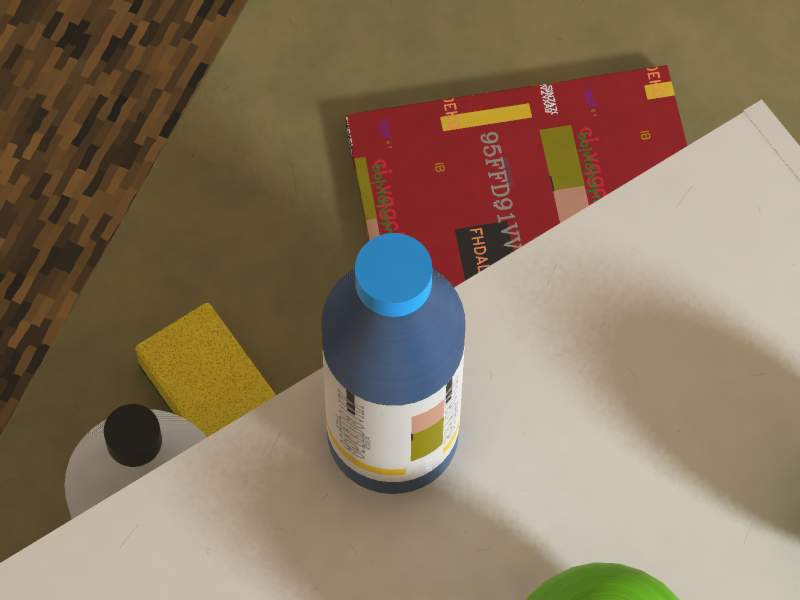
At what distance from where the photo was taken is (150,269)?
1868 millimetres

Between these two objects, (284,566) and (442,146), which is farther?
(442,146)

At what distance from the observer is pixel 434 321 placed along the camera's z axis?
3.626 ft

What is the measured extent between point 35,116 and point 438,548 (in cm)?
154.3

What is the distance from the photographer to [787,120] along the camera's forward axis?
191.7 centimetres

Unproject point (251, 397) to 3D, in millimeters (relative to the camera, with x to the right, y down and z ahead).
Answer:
(-96, 63, 1797)

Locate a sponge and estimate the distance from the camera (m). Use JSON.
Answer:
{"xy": [202, 371], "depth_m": 1.804}

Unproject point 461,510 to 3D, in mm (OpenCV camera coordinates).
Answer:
(27, 92, 1223)

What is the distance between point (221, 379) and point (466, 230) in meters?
0.20

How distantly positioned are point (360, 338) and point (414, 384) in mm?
31

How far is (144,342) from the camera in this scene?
181.2 centimetres

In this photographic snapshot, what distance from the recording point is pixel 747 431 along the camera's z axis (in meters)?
1.24

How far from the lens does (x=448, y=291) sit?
1.12 metres

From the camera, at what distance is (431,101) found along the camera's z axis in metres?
1.90

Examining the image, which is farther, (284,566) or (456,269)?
(456,269)

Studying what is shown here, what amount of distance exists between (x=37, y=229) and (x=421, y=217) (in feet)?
2.79

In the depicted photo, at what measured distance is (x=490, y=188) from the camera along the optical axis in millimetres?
1875
